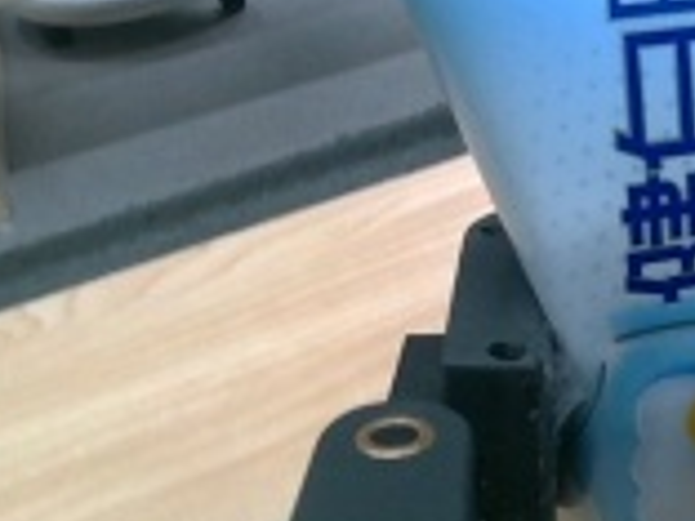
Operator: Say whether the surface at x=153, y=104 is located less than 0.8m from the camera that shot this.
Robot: No.
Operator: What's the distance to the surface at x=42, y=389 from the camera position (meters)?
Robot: I'd estimate 0.40m.
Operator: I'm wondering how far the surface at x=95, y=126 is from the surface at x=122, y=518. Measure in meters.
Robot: Looks like 1.61m.
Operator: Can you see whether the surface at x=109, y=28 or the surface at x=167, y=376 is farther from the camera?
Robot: I'd go with the surface at x=109, y=28.
